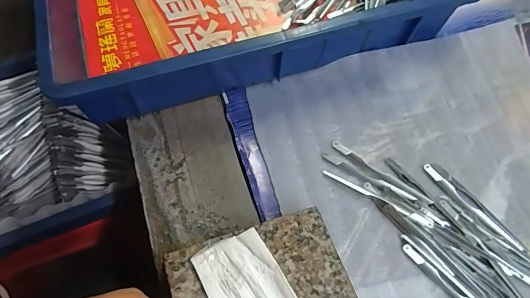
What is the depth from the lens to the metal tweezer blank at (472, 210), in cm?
32.6
